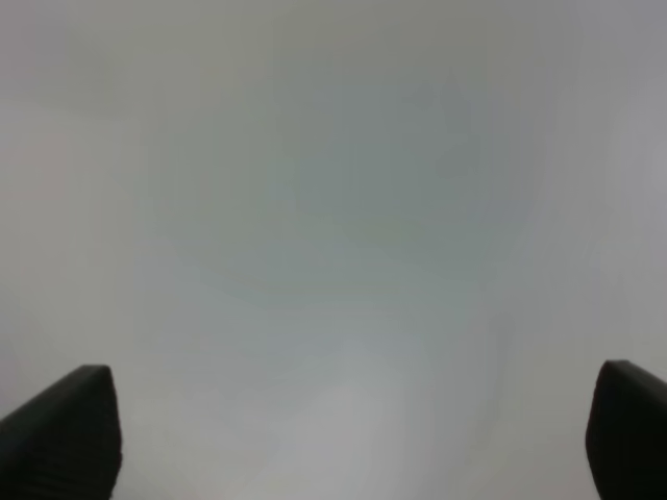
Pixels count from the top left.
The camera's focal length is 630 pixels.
Estimate depth: the point at x=23, y=34. Roughly is fine.

Approximately 0.14 meters

Estimate depth: the point at x=573, y=44. Roughly is fine.

Approximately 0.16 meters

Estimate depth: the point at x=596, y=35. Roughly is fine.

Approximately 0.16 meters

Estimate depth: the point at x=473, y=217. Roughly is fine.

Approximately 0.18 meters

Estimate depth: the point at x=539, y=471. Roughly is fine.

Approximately 0.22 meters

